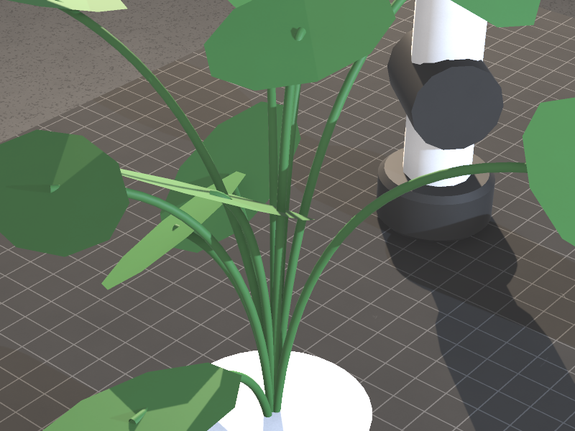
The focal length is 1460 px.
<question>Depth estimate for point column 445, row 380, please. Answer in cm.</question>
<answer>I'd estimate 82.5 cm.</answer>
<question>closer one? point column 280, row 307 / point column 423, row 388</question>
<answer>Looks like point column 280, row 307.</answer>
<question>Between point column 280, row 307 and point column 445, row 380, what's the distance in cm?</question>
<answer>Around 21.2 cm, point to point.</answer>
